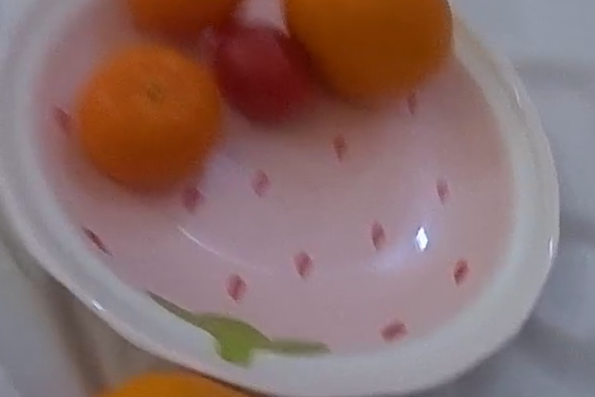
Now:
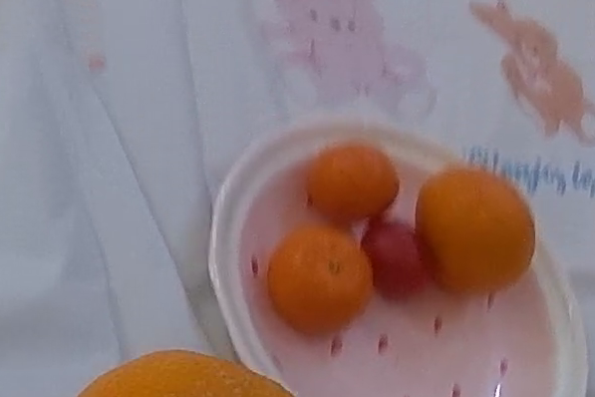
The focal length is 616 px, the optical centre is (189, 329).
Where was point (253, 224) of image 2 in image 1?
[56, 68]
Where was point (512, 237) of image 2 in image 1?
[418, 17]
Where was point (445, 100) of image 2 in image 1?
out of view
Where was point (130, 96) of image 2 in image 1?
out of view
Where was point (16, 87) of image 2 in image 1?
out of view
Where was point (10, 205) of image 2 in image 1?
out of view
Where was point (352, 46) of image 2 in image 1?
out of view
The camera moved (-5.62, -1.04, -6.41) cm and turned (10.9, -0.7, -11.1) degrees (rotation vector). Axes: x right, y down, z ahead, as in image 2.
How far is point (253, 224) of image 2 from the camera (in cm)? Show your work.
Match in image 1: (56, 68)
Lens distortion: too large to triangulate
Depth ≈ 26.7 cm
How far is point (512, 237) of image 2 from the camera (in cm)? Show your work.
Match in image 1: (418, 17)
Lens distortion: too large to triangulate
Depth ≈ 25.0 cm
